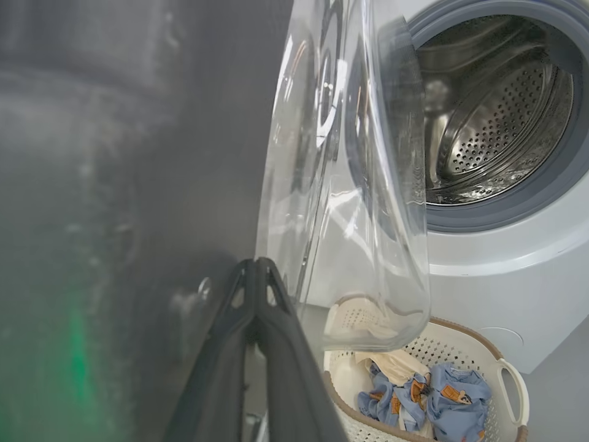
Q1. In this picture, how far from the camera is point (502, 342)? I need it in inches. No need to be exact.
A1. 23

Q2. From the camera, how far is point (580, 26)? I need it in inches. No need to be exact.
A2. 13

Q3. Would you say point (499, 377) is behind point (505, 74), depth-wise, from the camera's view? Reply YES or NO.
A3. NO

